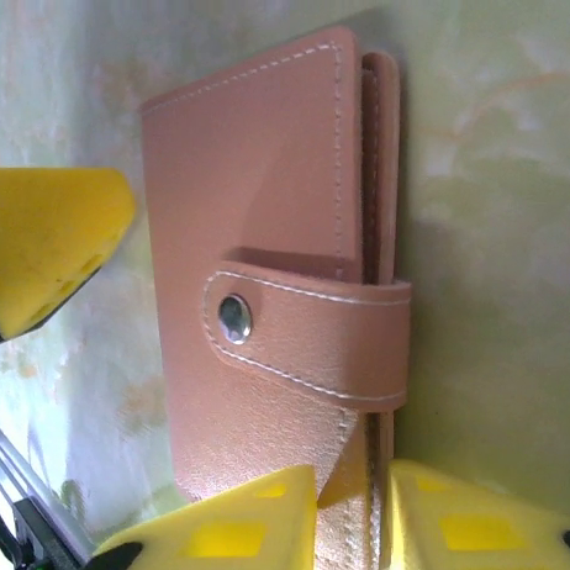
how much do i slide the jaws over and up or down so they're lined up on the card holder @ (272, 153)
1.6 cm left, then 5.8 cm up
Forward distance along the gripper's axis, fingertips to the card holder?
Around 2.8 cm
